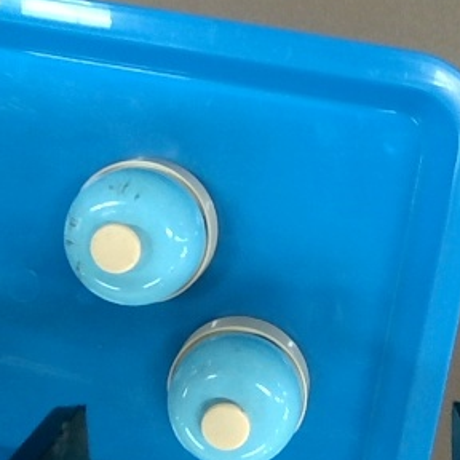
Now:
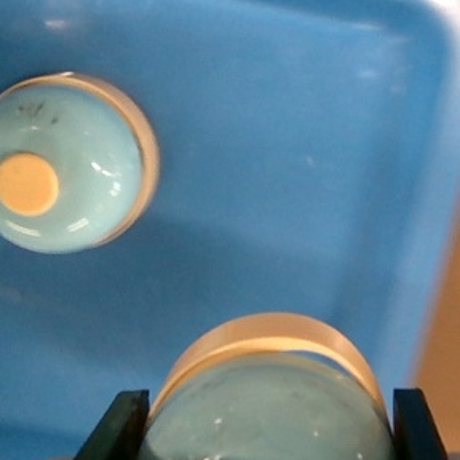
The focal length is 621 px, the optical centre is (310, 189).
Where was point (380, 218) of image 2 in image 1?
[409, 272]
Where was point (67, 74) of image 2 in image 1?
[147, 159]
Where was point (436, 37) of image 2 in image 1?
[446, 118]
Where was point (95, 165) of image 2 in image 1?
[168, 232]
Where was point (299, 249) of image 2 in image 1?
[339, 303]
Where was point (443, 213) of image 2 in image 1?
out of view
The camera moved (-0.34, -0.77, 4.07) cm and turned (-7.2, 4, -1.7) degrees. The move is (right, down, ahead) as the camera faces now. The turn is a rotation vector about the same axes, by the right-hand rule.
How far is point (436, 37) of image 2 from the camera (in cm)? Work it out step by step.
Match in image 1: (446, 118)
Lens distortion: small
Corrected for the turn = (446, 118) rotated by (7.2, -4, 1.7) degrees = (407, 42)
Disparity in x = 407 - 436 = -29 px
Pixels from centre = 407 - 310 = 97 px
Depth = (focal length * move right - pixels from centre * move ahead) / disparity = (621 * (-0.34) - 97 * 4.07) / (-29) = (-211.14 - 394.79) / (-29) = -605.93 / (-29) = 20.9 cm
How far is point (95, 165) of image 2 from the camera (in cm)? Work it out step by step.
Match in image 1: (168, 232)
Lens distortion: small
Corrected for the turn = (168, 232) rotated by (7.2, -4, 1.7) degrees = (122, 149)
Disparity in x = 122 - 95 = 27 px
Pixels from centre = 122 - 310 = -188 px
Depth = (focal length * move right - pixels from centre * move ahead) / disparity = (621 * (-0.34) - (-188) * 4.07) / 27 = (-211.14 - (-765.16)) / 27 = 554.02 / 27 = 20.5 cm
